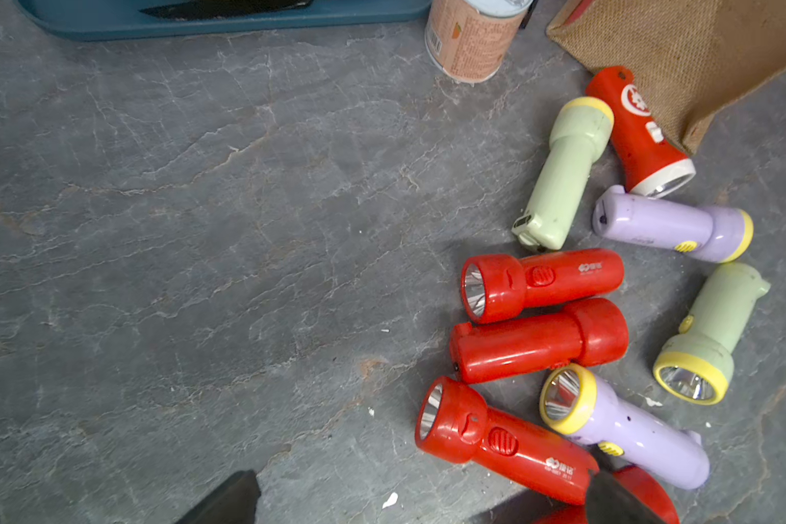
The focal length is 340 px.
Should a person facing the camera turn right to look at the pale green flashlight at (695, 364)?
no

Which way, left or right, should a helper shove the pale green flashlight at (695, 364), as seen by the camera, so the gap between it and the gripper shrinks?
left

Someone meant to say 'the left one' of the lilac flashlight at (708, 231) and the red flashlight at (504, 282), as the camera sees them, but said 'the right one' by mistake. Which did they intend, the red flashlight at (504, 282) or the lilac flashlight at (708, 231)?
the red flashlight

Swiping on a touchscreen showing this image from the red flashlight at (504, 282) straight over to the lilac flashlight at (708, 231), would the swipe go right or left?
right

